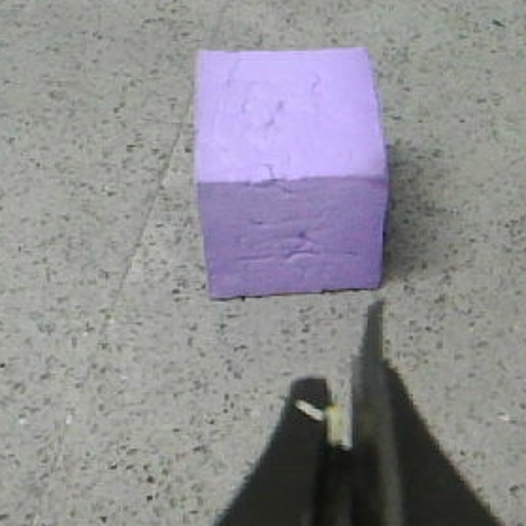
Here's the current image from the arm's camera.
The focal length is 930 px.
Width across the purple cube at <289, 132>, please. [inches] 2.2 in
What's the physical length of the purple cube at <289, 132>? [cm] 8.0 cm
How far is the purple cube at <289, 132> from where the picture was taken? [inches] 11.3 in
